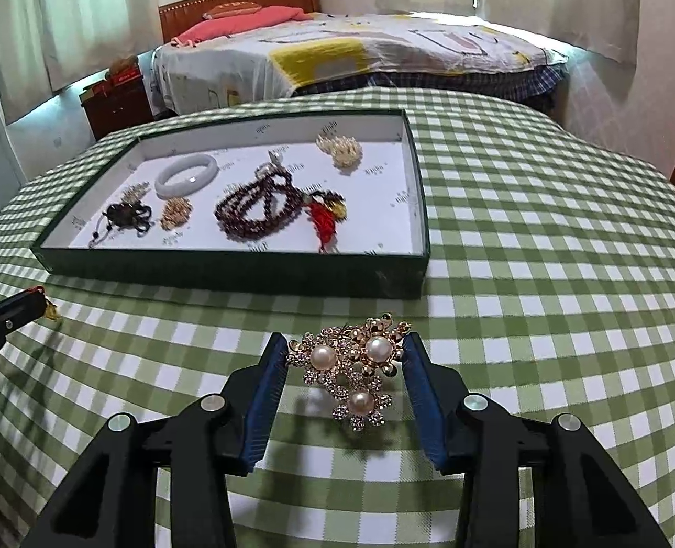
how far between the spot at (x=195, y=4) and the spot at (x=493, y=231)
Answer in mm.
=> around 2685mm
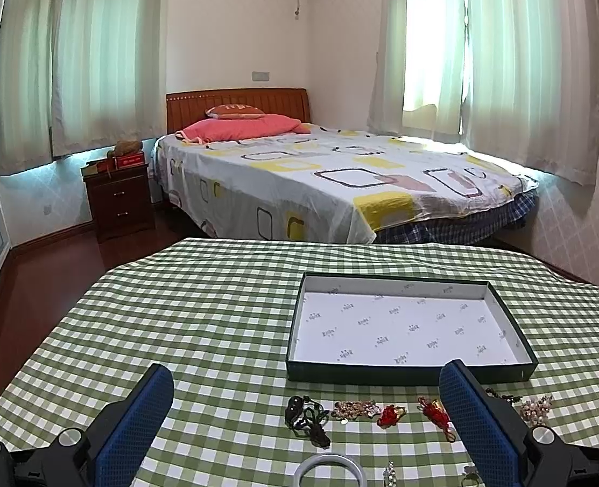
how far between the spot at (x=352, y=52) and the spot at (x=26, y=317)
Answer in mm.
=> around 2925mm
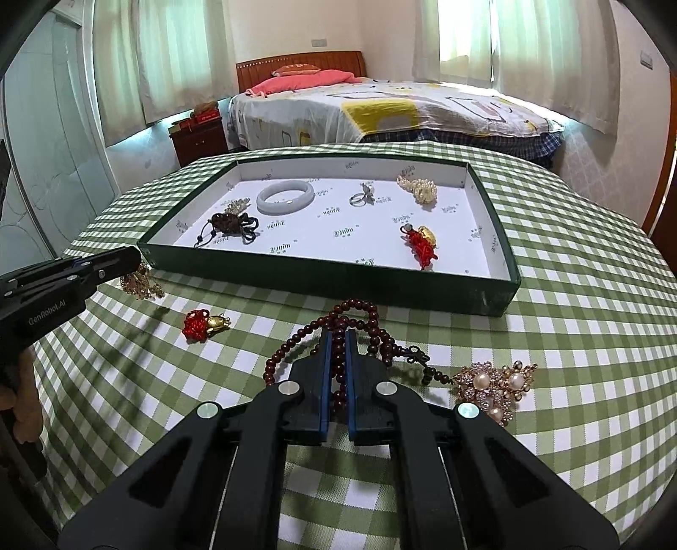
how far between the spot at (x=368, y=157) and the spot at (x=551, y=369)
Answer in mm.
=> around 298mm
